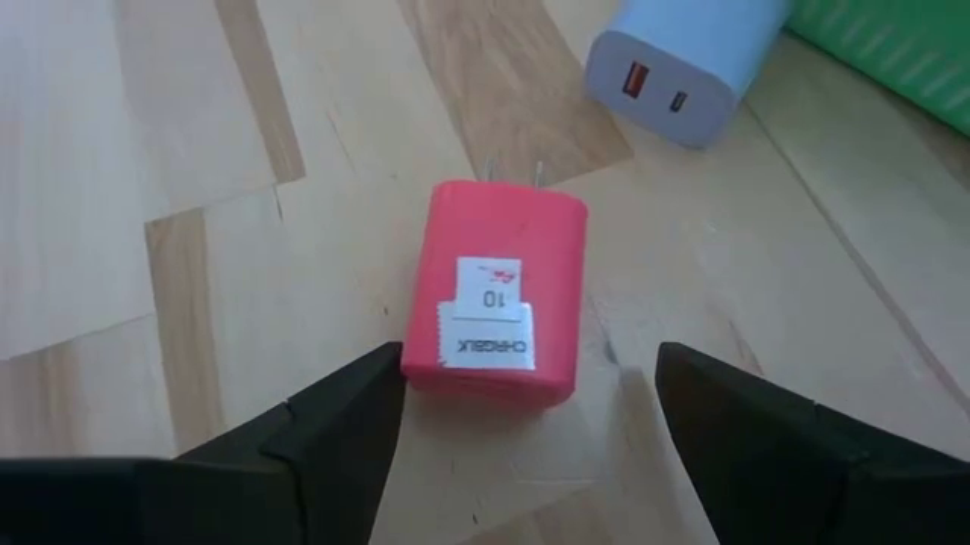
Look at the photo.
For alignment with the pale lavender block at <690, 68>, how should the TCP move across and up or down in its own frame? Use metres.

0.041 metres right / 0.061 metres up

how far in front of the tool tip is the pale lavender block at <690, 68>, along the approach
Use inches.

1.5 inches

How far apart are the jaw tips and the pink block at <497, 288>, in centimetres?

2.6 centimetres

